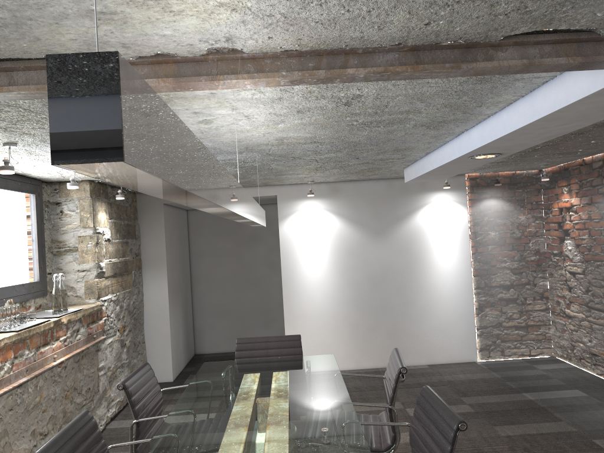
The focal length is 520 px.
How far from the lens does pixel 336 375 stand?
10.2 ft

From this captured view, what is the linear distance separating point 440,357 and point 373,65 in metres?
4.88

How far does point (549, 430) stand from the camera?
388 centimetres

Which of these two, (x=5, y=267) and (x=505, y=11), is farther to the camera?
(x=5, y=267)

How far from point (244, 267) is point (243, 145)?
4.12 metres

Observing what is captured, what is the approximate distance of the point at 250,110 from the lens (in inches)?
96.9

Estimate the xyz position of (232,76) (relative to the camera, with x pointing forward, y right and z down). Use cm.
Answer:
(170, -23, -49)

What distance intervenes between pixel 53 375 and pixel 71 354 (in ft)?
0.69

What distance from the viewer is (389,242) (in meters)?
5.98

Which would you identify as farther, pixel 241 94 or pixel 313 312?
pixel 313 312

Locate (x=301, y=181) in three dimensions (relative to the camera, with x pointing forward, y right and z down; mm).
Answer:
(5784, -3, -492)

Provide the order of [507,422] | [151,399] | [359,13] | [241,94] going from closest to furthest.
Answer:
[359,13], [241,94], [151,399], [507,422]

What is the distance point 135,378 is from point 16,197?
2.01 metres

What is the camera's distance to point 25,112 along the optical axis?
2271mm

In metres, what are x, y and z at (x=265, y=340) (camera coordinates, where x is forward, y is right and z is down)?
(3.77, -0.27, 0.82)

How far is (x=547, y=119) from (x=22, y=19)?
212cm

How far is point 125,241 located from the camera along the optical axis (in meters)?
5.40

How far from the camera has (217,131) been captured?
288 centimetres

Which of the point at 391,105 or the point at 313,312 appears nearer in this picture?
the point at 391,105

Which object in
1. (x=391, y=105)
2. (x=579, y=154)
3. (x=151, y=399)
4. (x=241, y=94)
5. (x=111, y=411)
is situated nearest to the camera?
(x=241, y=94)

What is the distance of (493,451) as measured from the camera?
3.57 metres

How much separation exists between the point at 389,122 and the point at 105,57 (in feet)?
8.28

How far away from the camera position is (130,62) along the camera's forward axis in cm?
171
